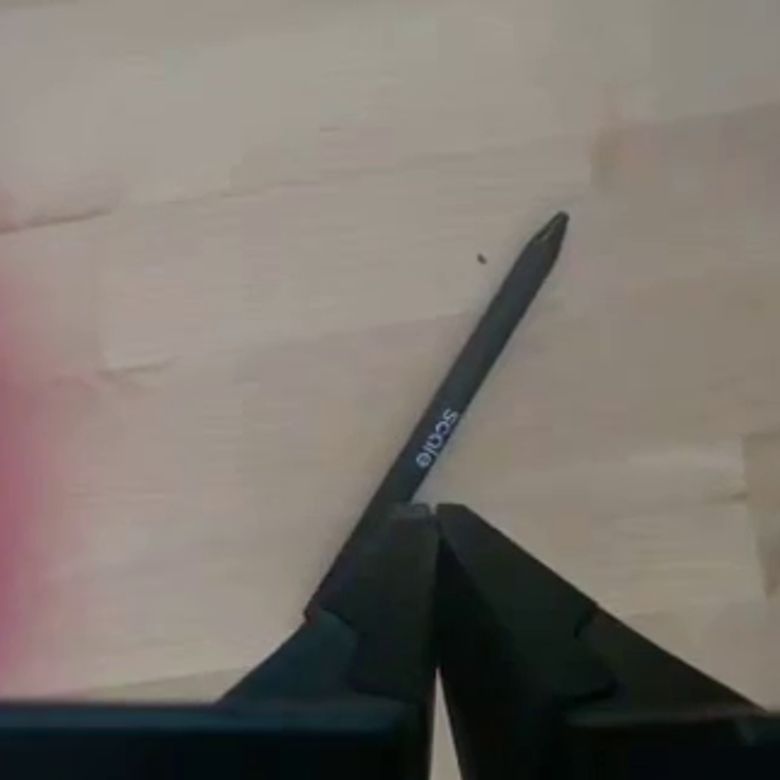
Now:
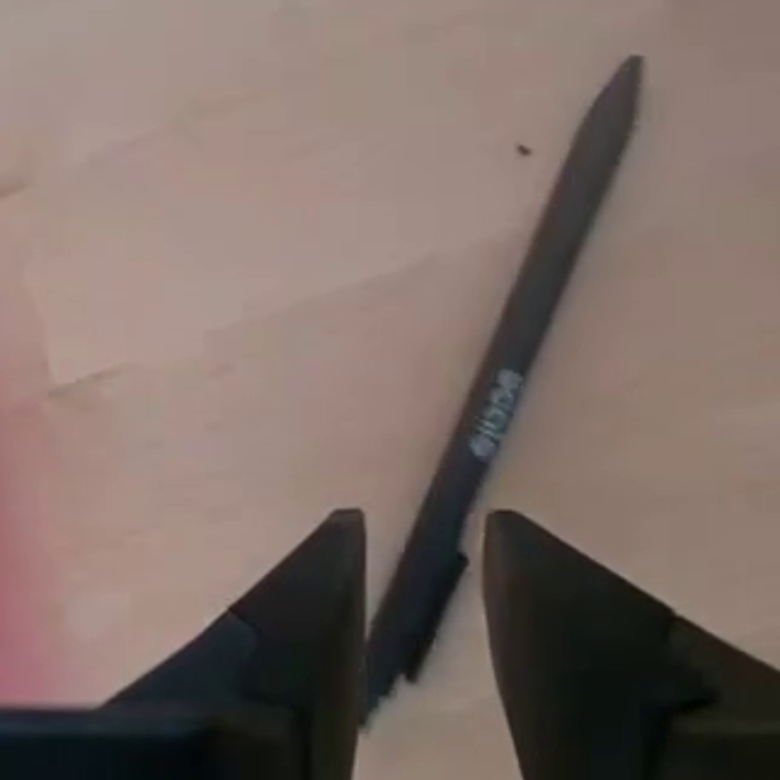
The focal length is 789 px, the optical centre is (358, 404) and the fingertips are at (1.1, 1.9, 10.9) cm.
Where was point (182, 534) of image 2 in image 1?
[192, 496]
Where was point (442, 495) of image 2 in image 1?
[388, 490]
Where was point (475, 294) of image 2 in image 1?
[434, 352]
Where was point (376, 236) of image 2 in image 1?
[369, 299]
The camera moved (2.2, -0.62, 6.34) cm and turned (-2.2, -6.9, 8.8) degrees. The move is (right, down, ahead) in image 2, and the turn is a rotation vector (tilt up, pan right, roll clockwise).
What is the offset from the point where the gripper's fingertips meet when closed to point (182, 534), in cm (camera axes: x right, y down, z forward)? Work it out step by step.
Same point in image 1: (192, 496)
Lens distortion: small
Corrected for the turn = (192, 496) rotated by (2.2, 6.9, -8.8) degrees = (303, 481)
Disparity in x = 303 − 182 = 121 px
Pixels from centre = 303 − 358 = -55 px
Depth = (focal length × move right − pixels from centre × move ahead) / disparity = (789 × 2.2 − (-55) × 6.34) / 121 = (1735.8 − (-348.7)) / 121 = 2084.5 / 121 = 17.2 cm
Right of the camera = (x − centre x) × depth / focal length = (182 − 358) × 17.2 / 789 = -3.8 cm
Down from the camera = (y − centre y) × depth / focal length = (534 − 404) × 17.2 / 789 = 2.8 cm
From the fingertips = (right, down, depth) − fingertips = (-3.8, 2.8, 17.2) − (1.1, 1.9, 10.9) = (-4.9, 0.9, 6.3) cm
Would the fingertips close on that exact spot? no
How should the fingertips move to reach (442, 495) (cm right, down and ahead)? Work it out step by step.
Same point in image 1: (388, 490)
Lens distortion: small
Corrected for the turn = (388, 490) rotated by (2.2, 6.9, -8.8) degrees = (494, 447)
Disparity in x = 494 − 442 = 52 px
Pixels from centre = 494 − 358 = 136 px
Depth = (focal length × move right − pixels from centre × move ahead) / disparity = (789 × 2.2 − 136 × 6.34) / 52 = (1735.8 − 862.24) / 52 = 873.56 / 52 = 16.8 cm
Right of the camera = (x − centre x) × depth / focal length = (442 − 358) × 16.8 / 789 = 1.8 cm
Down from the camera = (y − centre y) × depth / focal length = (495 − 404) × 16.8 / 789 = 1.9 cm
From the fingertips = (right, down, depth) − fingertips = (1.8, 1.9, 16.8) − (1.1, 1.9, 10.9) = (0.7, 0.0, 5.9) cm
Would the fingertips close on that exact spot? no
